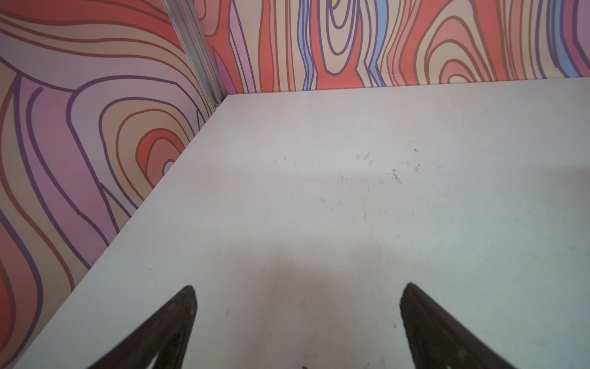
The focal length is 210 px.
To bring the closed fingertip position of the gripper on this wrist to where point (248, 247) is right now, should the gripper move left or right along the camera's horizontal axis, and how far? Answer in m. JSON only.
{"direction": "left", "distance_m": 0.047}

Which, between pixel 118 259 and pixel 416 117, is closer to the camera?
pixel 118 259

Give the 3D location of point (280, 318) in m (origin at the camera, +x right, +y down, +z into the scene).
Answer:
(-0.013, 0.099, 0.160)

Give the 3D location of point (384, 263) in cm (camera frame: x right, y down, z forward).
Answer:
(7.4, 6.5, 17.5)

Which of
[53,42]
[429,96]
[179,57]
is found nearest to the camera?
[53,42]

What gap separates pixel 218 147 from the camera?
31.9 centimetres

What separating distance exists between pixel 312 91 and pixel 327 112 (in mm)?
83

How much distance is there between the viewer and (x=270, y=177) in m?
0.261

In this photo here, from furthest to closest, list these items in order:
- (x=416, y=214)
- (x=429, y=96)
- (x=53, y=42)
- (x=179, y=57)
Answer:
1. (x=179, y=57)
2. (x=429, y=96)
3. (x=53, y=42)
4. (x=416, y=214)

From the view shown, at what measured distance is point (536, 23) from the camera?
0.307 meters

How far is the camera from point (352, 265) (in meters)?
0.177

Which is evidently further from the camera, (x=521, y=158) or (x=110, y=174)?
(x=110, y=174)

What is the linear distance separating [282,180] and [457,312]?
0.192 metres

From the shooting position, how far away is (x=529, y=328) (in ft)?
0.444

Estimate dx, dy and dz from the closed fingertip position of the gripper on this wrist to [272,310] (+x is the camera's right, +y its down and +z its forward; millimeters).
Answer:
(-18, 45, 70)

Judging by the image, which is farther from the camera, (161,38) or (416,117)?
(161,38)

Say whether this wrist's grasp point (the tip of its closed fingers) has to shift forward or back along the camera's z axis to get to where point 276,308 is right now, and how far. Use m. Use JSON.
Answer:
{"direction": "forward", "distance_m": 0.070}

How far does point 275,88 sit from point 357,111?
0.202 metres

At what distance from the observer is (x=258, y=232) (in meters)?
0.212

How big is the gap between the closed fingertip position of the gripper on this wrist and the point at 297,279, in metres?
0.087

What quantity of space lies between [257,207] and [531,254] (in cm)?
24.2

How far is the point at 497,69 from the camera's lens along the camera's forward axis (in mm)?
351

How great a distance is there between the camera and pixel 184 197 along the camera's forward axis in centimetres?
25.9

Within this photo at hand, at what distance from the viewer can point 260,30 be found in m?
0.383

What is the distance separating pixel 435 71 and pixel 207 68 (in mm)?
441

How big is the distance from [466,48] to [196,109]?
19.94 inches

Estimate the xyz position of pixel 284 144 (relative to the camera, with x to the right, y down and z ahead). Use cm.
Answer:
(-1.8, -5.0, 30.3)
